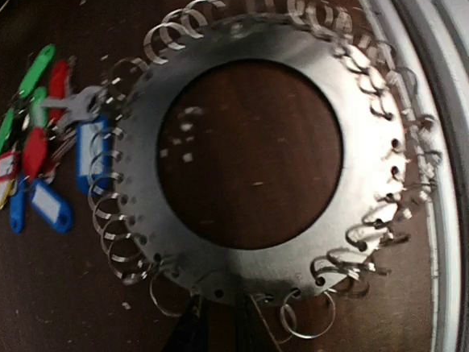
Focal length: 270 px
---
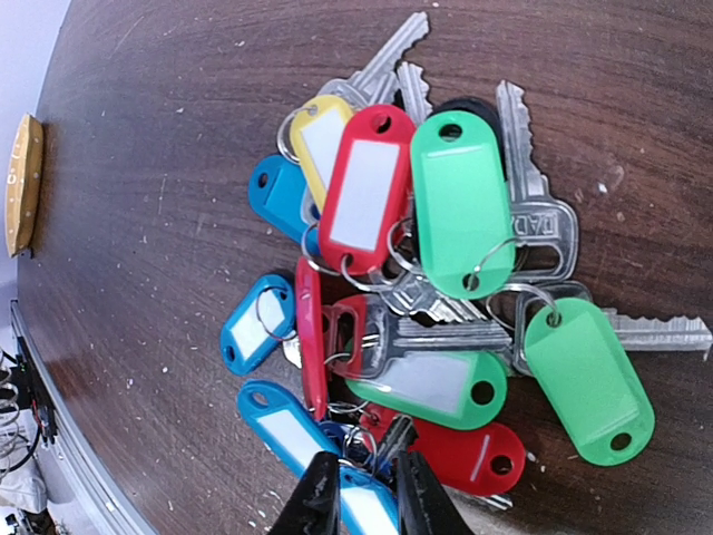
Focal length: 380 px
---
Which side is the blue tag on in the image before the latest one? left
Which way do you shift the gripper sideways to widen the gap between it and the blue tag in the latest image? right
